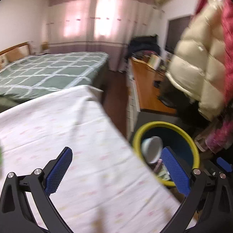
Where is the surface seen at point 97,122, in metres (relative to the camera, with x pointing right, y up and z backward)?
(-0.047, -0.016, -0.272)

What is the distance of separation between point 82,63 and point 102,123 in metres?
1.266

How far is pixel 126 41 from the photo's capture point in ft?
7.445

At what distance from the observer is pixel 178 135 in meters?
0.367

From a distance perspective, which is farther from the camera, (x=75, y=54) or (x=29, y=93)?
(x=75, y=54)

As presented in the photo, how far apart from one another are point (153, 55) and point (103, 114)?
1.555 metres

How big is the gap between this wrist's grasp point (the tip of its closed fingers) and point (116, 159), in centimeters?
9.0

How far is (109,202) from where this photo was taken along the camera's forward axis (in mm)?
141

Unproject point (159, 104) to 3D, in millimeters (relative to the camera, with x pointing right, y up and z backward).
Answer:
(296, 82, -709)

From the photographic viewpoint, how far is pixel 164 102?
0.710m

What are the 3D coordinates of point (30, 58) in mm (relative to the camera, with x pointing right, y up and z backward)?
(-1883, 1290, -1597)

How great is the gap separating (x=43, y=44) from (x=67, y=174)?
11.946 ft

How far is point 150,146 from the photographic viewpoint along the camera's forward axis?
0.330 metres

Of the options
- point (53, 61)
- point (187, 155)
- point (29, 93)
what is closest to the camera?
point (187, 155)

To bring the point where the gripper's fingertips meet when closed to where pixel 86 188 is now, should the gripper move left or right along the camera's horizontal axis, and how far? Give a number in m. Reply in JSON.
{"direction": "left", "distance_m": 0.050}

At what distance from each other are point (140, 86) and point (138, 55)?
4.147 ft

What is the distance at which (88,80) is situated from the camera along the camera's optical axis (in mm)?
906

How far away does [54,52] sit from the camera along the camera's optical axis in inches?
93.91

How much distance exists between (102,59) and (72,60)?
430 millimetres

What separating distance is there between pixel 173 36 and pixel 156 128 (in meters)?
1.491

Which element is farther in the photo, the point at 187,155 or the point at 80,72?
the point at 80,72

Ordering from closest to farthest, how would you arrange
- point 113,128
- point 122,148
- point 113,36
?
1. point 122,148
2. point 113,128
3. point 113,36

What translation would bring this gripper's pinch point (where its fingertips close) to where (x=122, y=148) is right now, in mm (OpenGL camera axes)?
(14, -31, -97)

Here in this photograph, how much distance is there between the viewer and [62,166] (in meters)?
0.082

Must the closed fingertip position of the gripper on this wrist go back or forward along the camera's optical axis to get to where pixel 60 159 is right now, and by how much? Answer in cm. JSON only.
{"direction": "back", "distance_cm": 4.8}

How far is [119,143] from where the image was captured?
0.237 m

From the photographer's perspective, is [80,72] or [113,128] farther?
[80,72]
